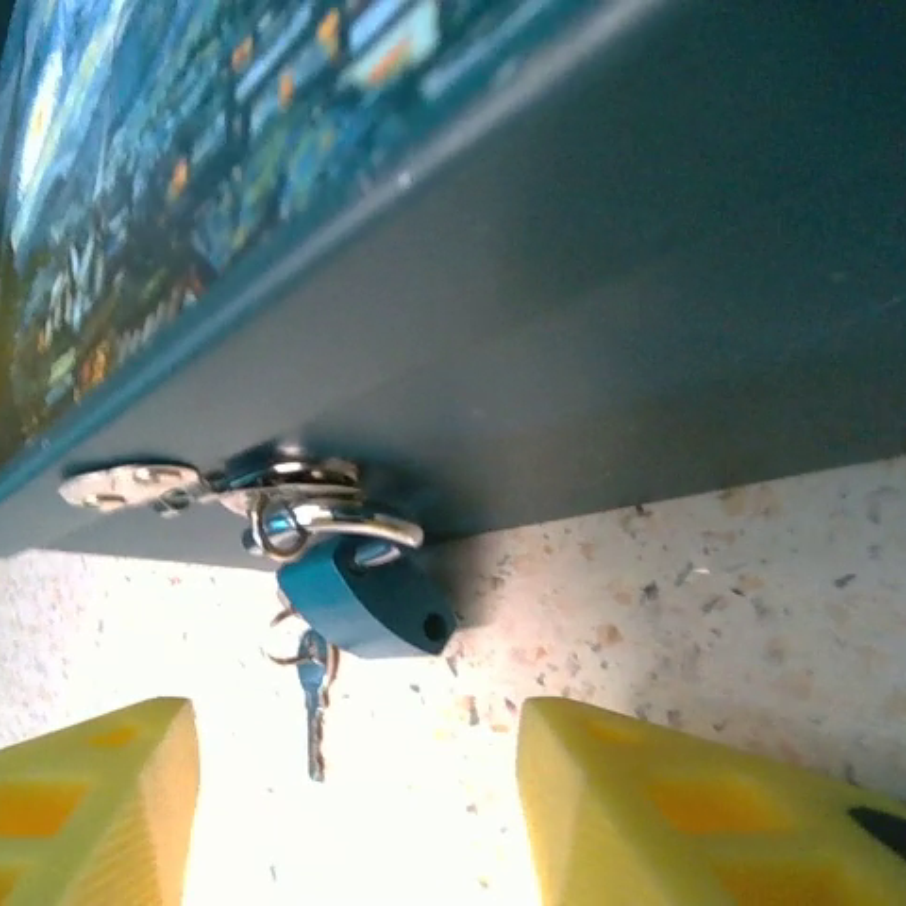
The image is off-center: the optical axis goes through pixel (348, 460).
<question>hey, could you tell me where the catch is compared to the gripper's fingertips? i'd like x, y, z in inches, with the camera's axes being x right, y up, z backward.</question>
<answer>(-0.9, 1.3, 0.6)</answer>
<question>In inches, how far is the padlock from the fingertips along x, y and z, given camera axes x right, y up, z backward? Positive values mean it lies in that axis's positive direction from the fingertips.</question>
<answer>(0.0, 0.5, -0.8)</answer>
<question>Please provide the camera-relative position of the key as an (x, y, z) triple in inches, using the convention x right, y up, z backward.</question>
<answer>(-0.3, -2.1, -6.1)</answer>
